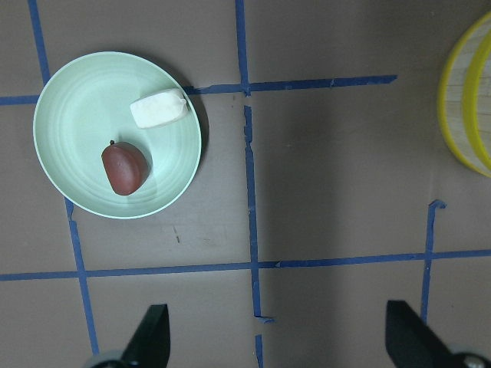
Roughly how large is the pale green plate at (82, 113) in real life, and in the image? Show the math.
Physical size ≈ 19.8 cm
Edge pixels: (116, 52), (116, 218)
Apparent size = 218 − 52 = 166 px
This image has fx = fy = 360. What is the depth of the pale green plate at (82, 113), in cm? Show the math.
Depth = focal length × physical size ÷ apparent size = 360 × 19.8 ÷ 166 = 42.9 cm
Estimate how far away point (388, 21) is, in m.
0.418
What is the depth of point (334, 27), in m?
0.419
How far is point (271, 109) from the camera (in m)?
0.442
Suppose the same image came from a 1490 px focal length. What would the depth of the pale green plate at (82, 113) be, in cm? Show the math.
Depth = focal length × physical size ÷ apparent size = 1490 × 19.8 ÷ 166 = 177.7 cm
